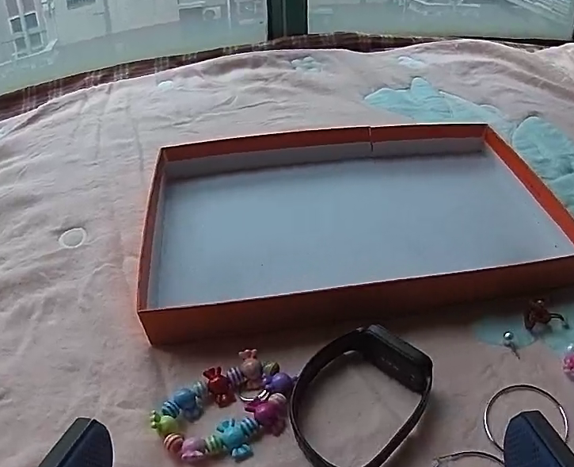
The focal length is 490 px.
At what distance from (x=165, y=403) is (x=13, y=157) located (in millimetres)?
388

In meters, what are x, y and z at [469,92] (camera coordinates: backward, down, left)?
(-0.568, -0.182, -0.228)

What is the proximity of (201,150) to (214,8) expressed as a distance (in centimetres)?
33.6

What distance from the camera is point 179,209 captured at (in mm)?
383

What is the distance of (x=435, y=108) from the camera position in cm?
52.8

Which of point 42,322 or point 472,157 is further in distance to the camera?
point 472,157

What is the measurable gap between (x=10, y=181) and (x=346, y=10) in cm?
52.3

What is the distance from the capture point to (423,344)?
27.1 cm

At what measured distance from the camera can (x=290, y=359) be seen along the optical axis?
26.7cm

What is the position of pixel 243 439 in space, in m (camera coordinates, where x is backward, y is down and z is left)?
(-0.224, 0.101, 0.022)

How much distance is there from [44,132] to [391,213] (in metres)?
0.41

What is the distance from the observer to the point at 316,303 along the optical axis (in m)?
0.27

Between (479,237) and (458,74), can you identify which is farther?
(458,74)

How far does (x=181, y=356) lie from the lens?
0.890 feet

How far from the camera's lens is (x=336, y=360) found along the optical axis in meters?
0.27

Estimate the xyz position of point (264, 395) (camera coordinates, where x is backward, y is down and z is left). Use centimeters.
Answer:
(-24.6, 8.4, 1.2)

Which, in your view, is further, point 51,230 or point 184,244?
point 51,230

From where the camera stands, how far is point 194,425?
236mm

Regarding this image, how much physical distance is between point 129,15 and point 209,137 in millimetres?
287

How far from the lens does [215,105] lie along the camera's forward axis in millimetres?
538

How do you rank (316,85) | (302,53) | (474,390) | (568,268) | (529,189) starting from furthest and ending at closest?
(302,53)
(316,85)
(529,189)
(568,268)
(474,390)

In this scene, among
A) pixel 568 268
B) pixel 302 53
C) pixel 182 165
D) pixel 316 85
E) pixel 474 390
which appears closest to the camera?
pixel 474 390

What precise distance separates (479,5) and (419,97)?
337 millimetres
